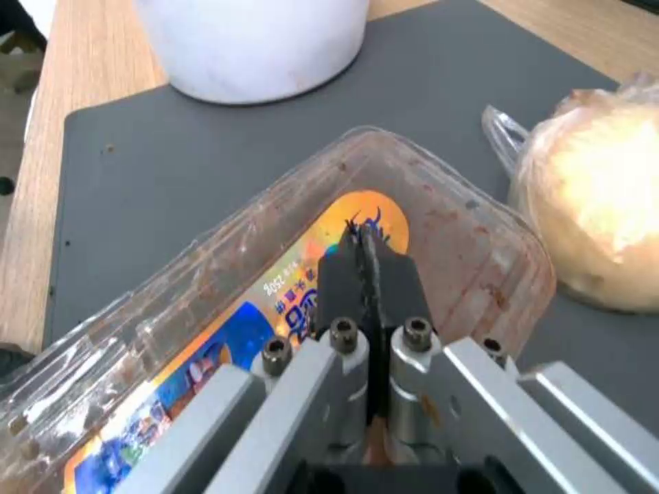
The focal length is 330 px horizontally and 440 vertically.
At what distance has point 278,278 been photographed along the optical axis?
5.87 inches

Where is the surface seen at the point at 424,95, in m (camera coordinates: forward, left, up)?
(0.238, -0.067, 0.081)

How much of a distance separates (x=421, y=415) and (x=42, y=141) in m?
0.30

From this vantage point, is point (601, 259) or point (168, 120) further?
point (168, 120)

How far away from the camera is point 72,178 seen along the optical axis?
215 mm

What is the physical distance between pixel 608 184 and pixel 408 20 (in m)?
0.23

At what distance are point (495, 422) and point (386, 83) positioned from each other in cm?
21.9

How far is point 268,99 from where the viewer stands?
24.7cm

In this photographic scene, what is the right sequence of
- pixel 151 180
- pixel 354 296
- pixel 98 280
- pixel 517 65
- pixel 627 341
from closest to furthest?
pixel 354 296 < pixel 627 341 < pixel 98 280 < pixel 151 180 < pixel 517 65

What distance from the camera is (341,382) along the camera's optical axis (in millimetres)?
86

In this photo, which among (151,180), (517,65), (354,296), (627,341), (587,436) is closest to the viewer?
(587,436)

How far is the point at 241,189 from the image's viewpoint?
0.20 meters

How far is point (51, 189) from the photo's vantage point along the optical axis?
8.47 inches

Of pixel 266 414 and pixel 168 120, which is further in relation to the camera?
pixel 168 120

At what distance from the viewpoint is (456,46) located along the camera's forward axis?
10.79 inches

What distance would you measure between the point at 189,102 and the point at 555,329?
0.842 feet

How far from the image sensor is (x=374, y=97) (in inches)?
9.46

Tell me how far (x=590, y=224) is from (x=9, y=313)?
27.1 centimetres

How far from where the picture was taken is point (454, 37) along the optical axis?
0.924 ft

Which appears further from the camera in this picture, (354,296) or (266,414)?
(354,296)

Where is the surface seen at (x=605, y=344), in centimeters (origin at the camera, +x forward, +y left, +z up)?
(13.4, -11.1, -3.0)

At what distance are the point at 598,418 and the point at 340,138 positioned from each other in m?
0.17

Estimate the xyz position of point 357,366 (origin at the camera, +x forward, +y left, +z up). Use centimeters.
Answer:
(8.9, -0.7, -2.4)
